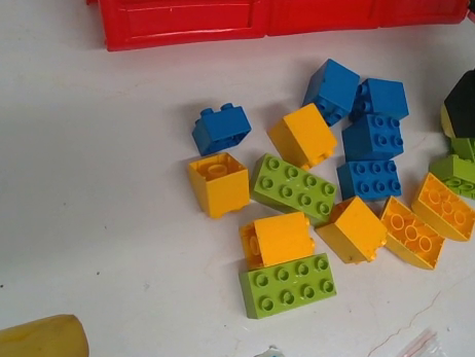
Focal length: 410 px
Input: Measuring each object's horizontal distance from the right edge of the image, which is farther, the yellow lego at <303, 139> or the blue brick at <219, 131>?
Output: the blue brick
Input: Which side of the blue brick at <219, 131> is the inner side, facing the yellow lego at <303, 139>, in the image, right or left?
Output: right
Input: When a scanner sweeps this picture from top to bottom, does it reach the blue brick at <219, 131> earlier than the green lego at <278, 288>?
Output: yes
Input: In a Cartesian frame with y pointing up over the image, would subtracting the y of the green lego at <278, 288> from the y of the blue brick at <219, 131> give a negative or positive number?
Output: positive
